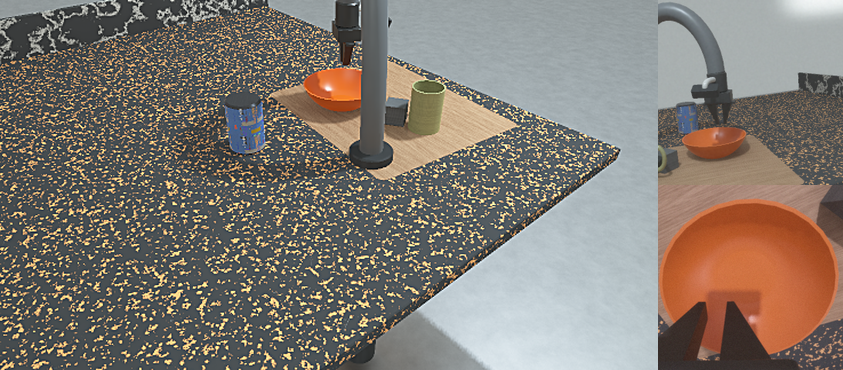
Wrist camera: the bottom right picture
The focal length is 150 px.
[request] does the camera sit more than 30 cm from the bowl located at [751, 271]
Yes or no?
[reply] no
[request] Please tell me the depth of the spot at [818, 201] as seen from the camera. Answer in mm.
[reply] 170 mm
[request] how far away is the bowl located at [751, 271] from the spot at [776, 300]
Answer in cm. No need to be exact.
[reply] 6 cm
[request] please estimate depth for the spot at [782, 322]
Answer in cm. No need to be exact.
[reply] 20 cm
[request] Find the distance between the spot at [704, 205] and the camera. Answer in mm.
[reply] 161 mm
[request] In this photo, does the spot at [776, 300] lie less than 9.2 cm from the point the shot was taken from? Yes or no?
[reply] no
